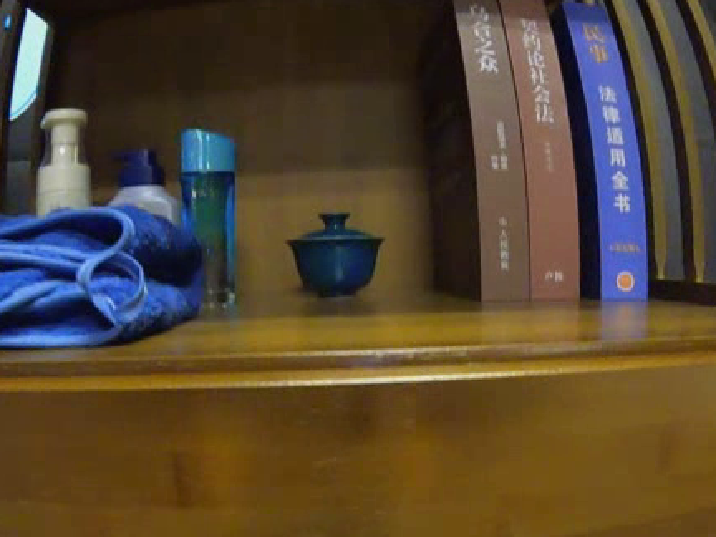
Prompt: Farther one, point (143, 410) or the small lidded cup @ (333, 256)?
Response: the small lidded cup @ (333, 256)

